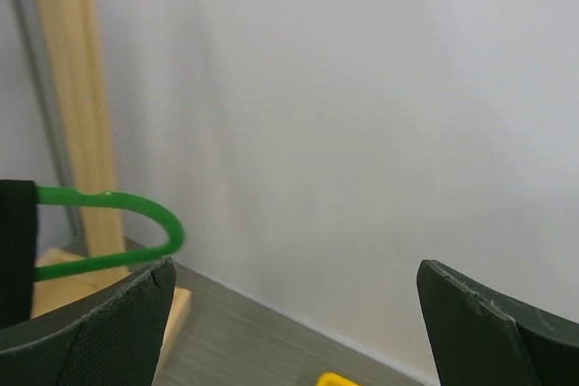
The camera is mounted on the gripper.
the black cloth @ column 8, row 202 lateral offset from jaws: left: 0.161 meters
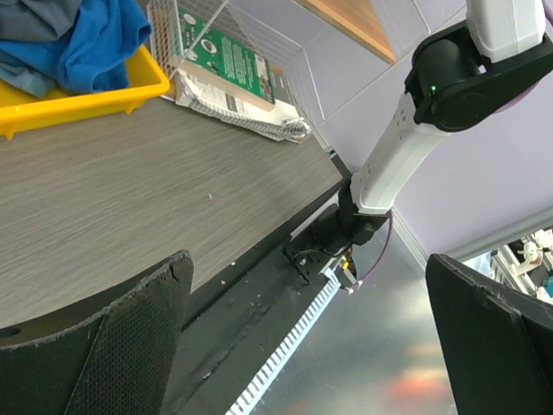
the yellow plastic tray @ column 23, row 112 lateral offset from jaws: left: 0.284 meters
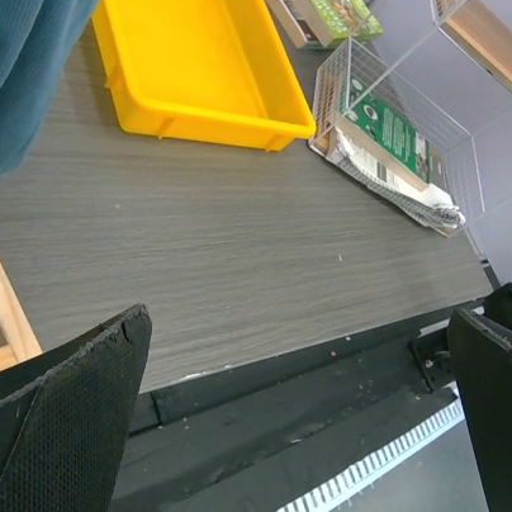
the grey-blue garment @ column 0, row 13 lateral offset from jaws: left: 0.132 meters
